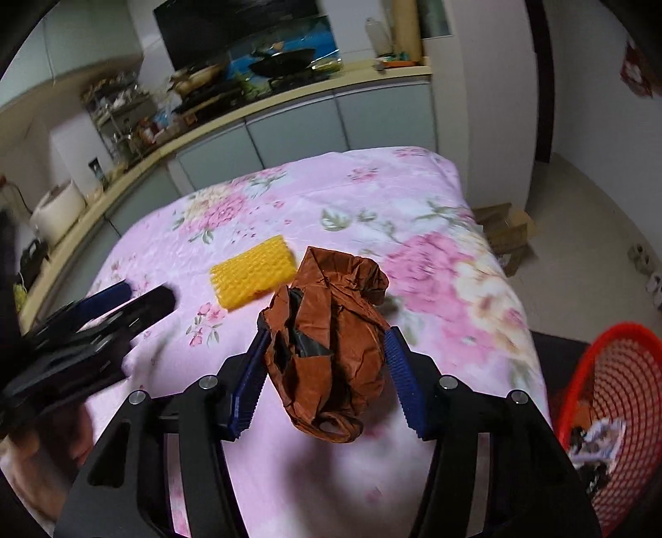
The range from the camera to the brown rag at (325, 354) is 9.9 cm.
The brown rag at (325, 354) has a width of 4.9 cm.
